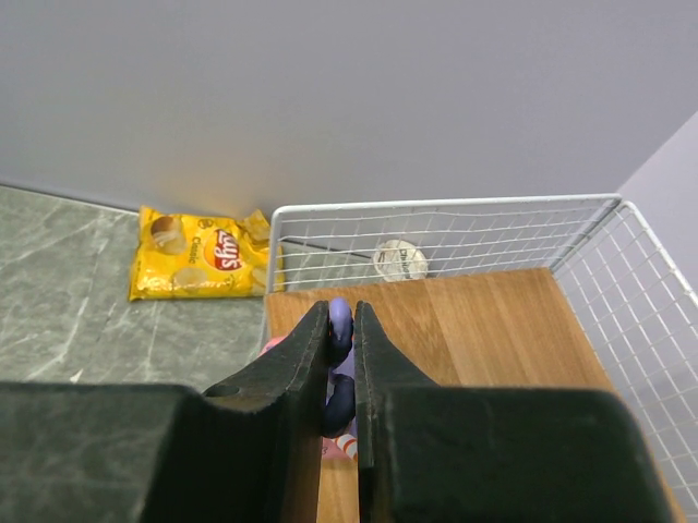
Can you tell how far the purple bunny at (339,401) is from the camera, in cm? about 12.0 cm
The point at (596,24) is how far from the camera, in cm? about 40.6 cm
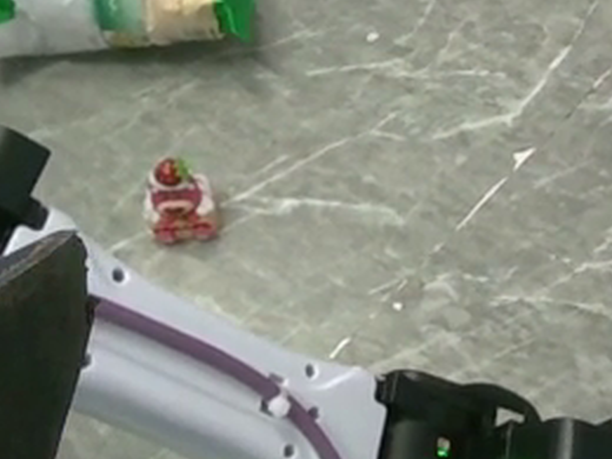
Can you tell how far the tabletop at (556,123) is from the camera, in cm? about 73.9 cm
The point at (591,450) is how far from the camera, in cm? about 39.3 cm
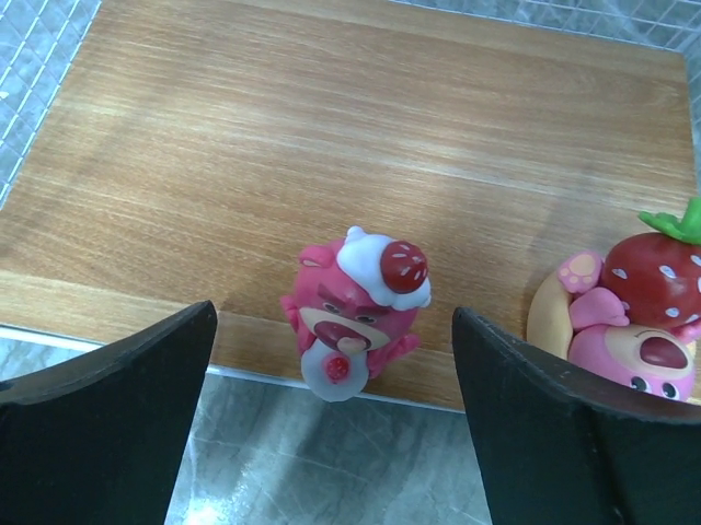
Can you tell how far the pink bear toy at (356,306) is from the camera, in cm? about 11.2 cm
The donut at (551,317) is how far from the camera, in cm? about 15.0 cm
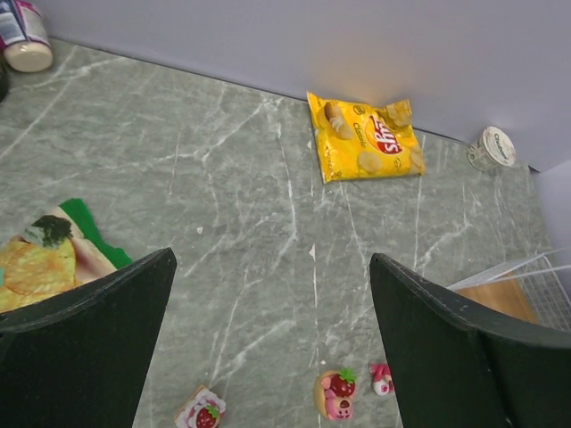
Can you tell how far the yellow chip bag at (366,135) is from the camera, in cm? about 64.2 cm
The green snack bag at (45,259) is how far from the camera, in cm? about 34.2 cm
